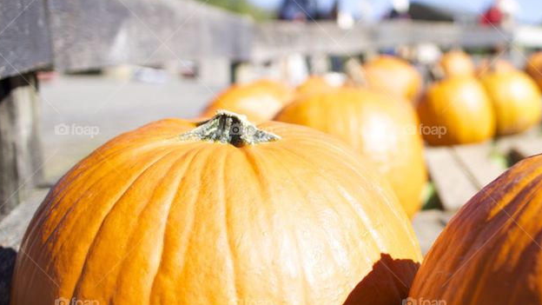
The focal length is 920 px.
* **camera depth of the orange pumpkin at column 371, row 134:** 1.62 metres
